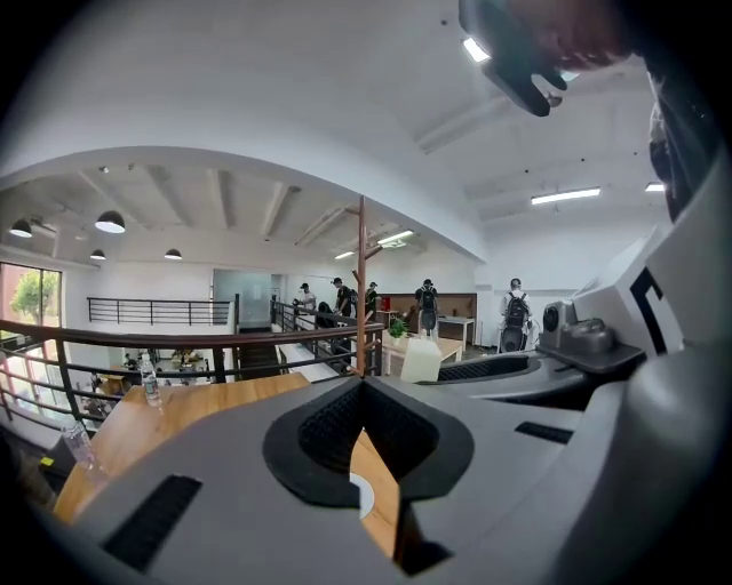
[request] Please tell me the depth of the surface at x=293, y=365 as seen from the camera. (in meters)
[reply] ~1.09 m
[request] What's the range from the camera to the surface at x=247, y=223 (meters)?
[reply] ~4.51 m
[request] Camera distance of the surface at x=399, y=291 (meters)?
[reply] ~5.55 m
[request] between the surface at x=486, y=231 and the surface at x=418, y=370 which is further from camera
[reply] the surface at x=486, y=231
[request] I want to know how far the surface at x=388, y=266 is from the camera. (in meters)
[reply] ~5.88 m
[request] Estimate the real-world distance between the surface at x=293, y=365 and the surface at x=247, y=223. (in meters)
[reply] ~5.30 m
[request] How far away does the surface at x=376, y=335 sit from the point where this was shot (meters)?
[reply] ~1.55 m
